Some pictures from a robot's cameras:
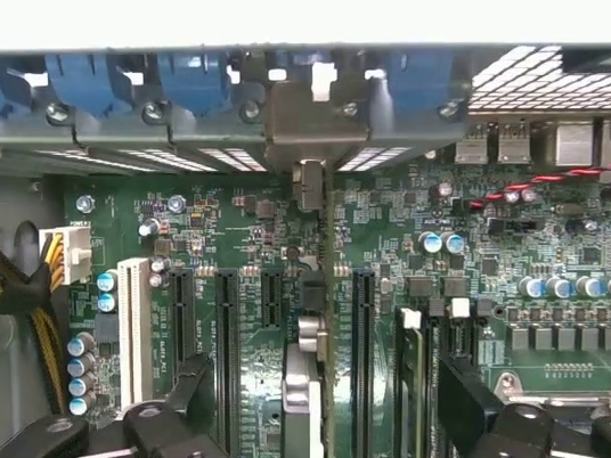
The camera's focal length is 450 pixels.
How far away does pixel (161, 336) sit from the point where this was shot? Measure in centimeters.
20.6 centimetres.

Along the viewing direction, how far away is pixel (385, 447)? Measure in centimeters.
20.9 centimetres.

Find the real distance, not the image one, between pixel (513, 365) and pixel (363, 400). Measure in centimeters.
7.1 centimetres.

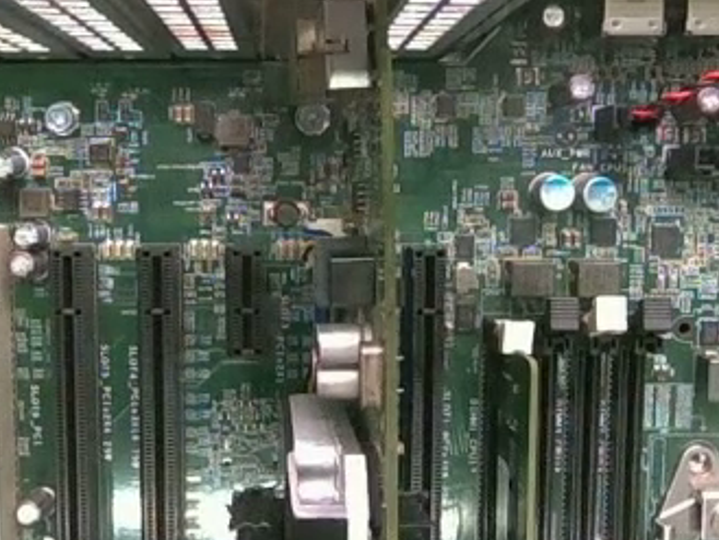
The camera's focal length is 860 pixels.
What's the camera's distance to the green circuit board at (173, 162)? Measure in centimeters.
19.9 centimetres.

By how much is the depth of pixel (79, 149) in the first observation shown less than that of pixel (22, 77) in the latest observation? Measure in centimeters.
8.6 centimetres.

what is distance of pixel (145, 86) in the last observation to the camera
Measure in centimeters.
19.6 centimetres.

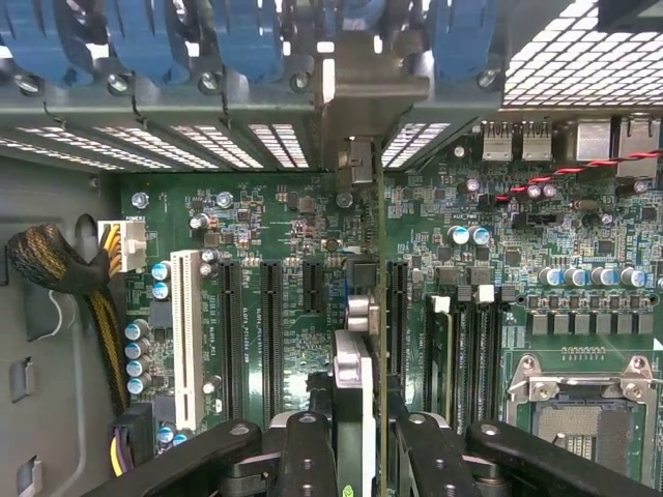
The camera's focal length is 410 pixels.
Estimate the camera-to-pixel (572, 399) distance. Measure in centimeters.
20.4 centimetres.

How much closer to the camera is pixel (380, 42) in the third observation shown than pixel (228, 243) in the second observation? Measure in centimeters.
11.4 centimetres.

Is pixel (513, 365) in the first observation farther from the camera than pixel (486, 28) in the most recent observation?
Yes.

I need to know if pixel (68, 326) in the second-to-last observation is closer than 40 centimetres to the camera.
Yes.

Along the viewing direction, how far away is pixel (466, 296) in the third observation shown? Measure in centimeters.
18.4 centimetres.

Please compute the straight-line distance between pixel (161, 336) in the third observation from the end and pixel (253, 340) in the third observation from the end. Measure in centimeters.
4.3 centimetres.

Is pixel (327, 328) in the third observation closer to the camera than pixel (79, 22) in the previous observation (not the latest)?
No.

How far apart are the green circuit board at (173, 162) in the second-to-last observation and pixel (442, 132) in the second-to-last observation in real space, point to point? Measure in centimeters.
6.3 centimetres.

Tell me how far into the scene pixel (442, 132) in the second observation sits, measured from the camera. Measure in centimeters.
20.3 centimetres.

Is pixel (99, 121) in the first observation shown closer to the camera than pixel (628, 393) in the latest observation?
Yes.

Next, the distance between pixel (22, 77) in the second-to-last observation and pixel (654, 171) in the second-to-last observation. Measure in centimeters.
15.0 centimetres.

